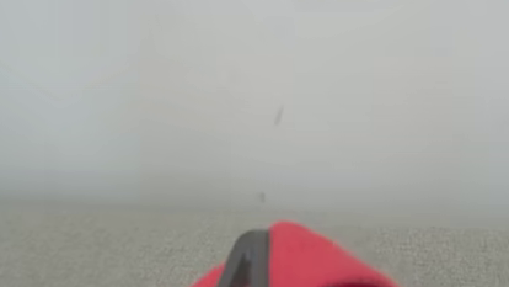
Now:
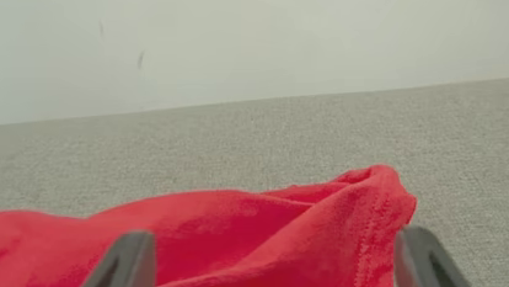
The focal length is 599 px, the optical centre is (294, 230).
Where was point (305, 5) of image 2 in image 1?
out of view
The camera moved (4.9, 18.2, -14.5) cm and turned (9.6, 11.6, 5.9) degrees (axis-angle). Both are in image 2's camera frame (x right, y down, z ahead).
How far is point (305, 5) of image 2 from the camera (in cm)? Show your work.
In image 1: out of view, so can't triangulate
Depth by eye ≈ 61.2 cm
